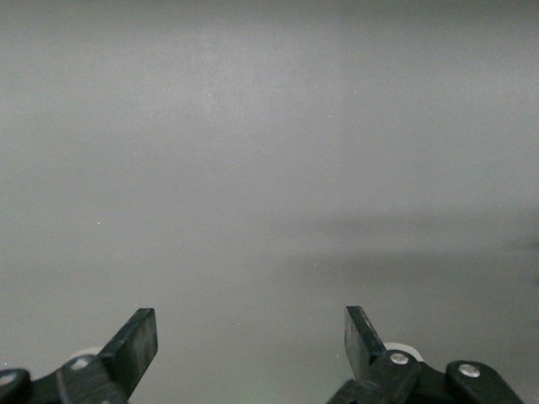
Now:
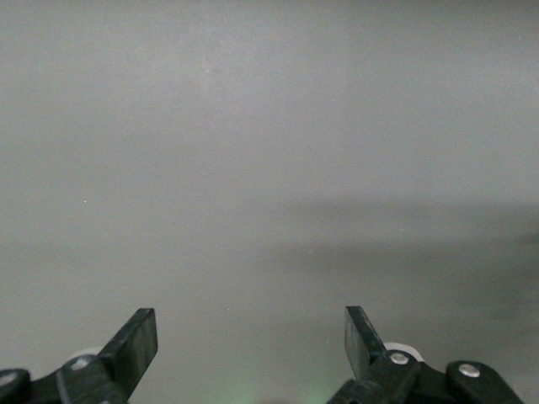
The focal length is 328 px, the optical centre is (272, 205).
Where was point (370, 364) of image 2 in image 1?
on the gripper
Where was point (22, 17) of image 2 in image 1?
[41, 56]
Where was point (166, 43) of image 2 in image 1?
[170, 71]
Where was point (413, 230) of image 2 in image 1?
[417, 239]
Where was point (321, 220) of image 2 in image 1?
[324, 233]
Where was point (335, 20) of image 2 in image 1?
[328, 41]
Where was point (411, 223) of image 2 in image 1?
[414, 232]
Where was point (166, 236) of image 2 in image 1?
[175, 253]
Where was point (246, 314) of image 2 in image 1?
[255, 328]
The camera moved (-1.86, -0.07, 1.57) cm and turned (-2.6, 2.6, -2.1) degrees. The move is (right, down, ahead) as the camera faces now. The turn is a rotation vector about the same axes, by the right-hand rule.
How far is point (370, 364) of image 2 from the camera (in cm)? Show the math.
Same point in image 1: it moves with the camera, so can't triangulate
Depth by eye ≈ 11.3 cm
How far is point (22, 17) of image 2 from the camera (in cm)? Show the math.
Same point in image 1: (41, 56)
Lens distortion: small
Without the rotation = (41, 56) rotated by (2.6, -2.6, 2.1) degrees = (19, 23)
Disparity in y = 23 − 17 = 6 px, too small to triangulate
Depth by eye ≈ 48.5 cm
